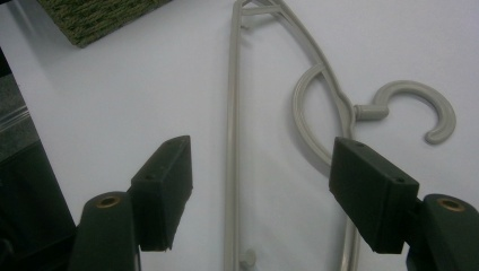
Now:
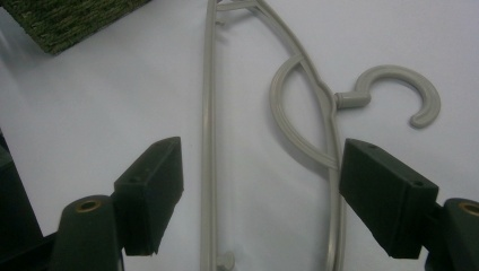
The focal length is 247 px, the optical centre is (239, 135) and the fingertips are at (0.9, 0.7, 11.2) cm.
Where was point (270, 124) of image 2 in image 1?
[291, 131]
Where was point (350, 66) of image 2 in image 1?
[370, 78]
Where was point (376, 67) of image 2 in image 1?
[395, 81]
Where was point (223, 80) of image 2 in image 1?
[246, 84]
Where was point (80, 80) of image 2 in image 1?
[106, 74]
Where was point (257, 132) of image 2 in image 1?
[278, 138]
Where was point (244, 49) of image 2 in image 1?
[267, 54]
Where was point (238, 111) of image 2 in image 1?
[261, 116]
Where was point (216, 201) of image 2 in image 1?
[238, 203]
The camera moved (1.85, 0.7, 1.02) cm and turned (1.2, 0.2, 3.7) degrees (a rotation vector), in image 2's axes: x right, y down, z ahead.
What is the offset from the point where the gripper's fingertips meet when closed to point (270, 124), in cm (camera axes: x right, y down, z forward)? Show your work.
In image 1: (291, 131)
Lens distortion: small
Corrected for the turn = (291, 131) rotated by (-1.2, -0.2, -3.7) degrees = (290, 133)
Parallax in x = 290 - 270 = 20 px
Pixels from centre = 290 - 239 = 51 px
Depth = (focal length × move right - pixels from centre × move ahead) / parallax = (247 × 1.85 - 51 × 1.02) / 20 = (456.95 - 52.02) / 20 = 404.93 / 20 = 20.2 cm
Right of the camera = (x - centre x) × depth / focal length = (270 - 239) × 20.2 / 247 = 2.5 cm
Down from the camera = (y - centre y) × depth / focal length = (124 - 135) × 20.2 / 247 = -0.9 cm
Offset = (right, down, depth) - fingertips = (2.5, -0.9, 20.2) - (0.9, 0.7, 11.2) = (1.6, -1.6, 9.0) cm
Between the fingers? no
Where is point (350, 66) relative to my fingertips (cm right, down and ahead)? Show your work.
In image 1: (370, 78)
Lens distortion: small
Corrected for the turn = (370, 78) rotated by (-1.2, -0.2, -3.7) degrees = (364, 75)
Parallax in x = 364 - 350 = 14 px
Pixels from centre = 364 - 239 = 125 px
Depth = (focal length × move right - pixels from centre × move ahead) / parallax = (247 × 1.85 - 125 × 1.02) / 14 = (456.95 - 127.5) / 14 = 329.45 / 14 = 23.5 cm
Right of the camera ≈ 10.7 cm
Down from the camera ≈ -6.7 cm
Offset = (right, down, depth) - fingertips = (10.7, -6.7, 23.5) - (0.9, 0.7, 11.2) = (9.8, -7.4, 12.3) cm
Between the fingers? no
